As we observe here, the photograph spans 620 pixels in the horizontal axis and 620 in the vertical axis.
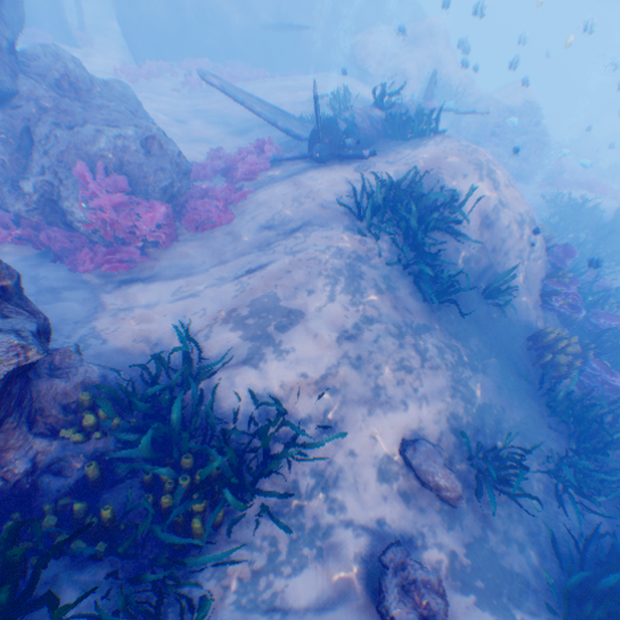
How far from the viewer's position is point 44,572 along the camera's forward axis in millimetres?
4667

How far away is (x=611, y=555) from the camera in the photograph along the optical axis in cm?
685

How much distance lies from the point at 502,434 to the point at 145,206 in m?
9.13

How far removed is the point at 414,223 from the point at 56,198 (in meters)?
7.88

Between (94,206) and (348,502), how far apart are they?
806 centimetres

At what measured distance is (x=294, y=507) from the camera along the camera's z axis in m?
5.91

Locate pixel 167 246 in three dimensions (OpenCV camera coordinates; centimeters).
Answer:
(-330, -144, 1015)

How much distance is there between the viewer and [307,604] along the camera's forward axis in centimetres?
494

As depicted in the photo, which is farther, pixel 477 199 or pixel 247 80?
pixel 247 80

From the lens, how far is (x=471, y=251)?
10233mm

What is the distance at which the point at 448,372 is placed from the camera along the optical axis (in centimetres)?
810

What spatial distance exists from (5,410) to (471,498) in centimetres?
689

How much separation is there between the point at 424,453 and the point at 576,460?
3.57 metres

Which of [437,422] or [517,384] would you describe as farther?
[517,384]

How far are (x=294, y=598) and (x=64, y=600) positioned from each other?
256cm

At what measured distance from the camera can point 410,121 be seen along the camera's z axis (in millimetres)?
13022

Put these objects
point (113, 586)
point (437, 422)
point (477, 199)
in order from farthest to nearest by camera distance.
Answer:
point (477, 199) → point (437, 422) → point (113, 586)

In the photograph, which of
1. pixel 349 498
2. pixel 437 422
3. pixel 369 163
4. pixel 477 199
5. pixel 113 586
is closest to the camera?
pixel 113 586

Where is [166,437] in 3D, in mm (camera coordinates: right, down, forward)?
(-2110, 1901, 6189)

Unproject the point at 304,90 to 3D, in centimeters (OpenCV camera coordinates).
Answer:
(-21, -979, 2010)

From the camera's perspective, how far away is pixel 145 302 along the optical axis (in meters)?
8.67

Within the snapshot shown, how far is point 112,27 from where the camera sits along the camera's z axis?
29828mm

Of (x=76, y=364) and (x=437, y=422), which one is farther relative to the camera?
(x=437, y=422)
